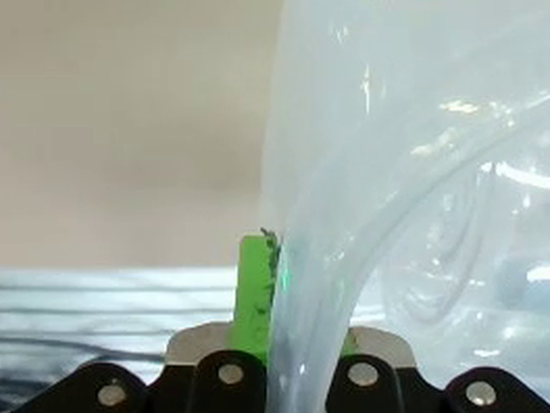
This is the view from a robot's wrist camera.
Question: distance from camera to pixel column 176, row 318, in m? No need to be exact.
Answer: 0.68 metres

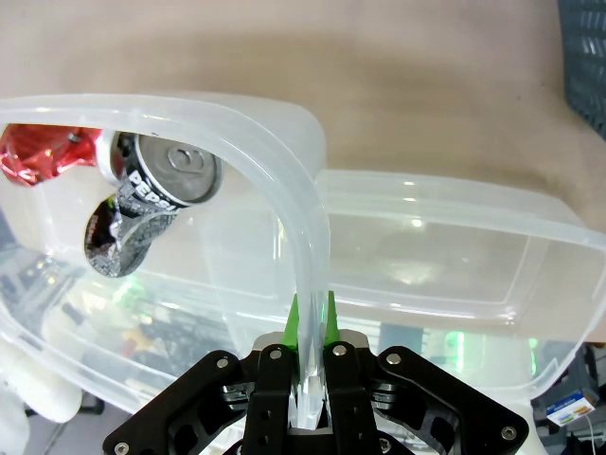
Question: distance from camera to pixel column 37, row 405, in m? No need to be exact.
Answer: 0.44 metres

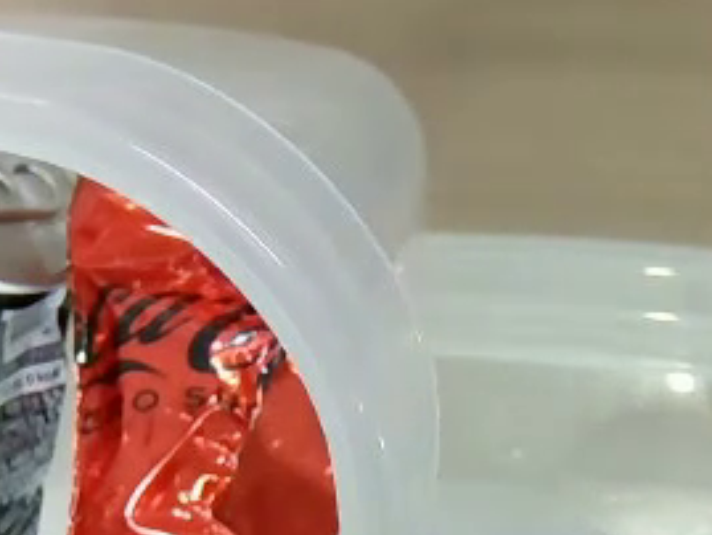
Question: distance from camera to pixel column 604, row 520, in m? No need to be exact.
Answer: 0.34 metres

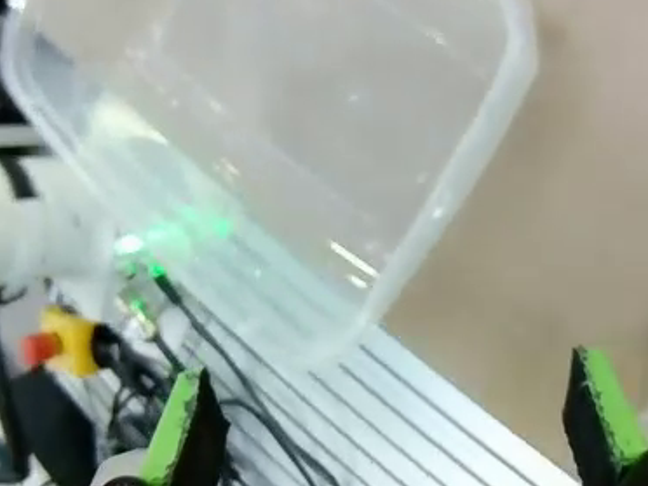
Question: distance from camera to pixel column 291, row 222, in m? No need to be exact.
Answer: 0.40 metres

